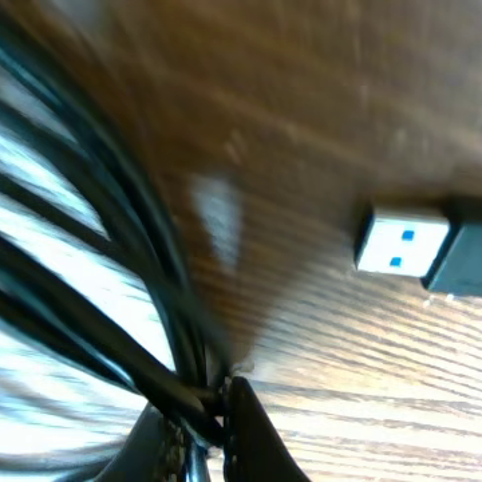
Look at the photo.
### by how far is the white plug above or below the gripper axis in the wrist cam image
0.042 m up.

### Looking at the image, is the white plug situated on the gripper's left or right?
Right.

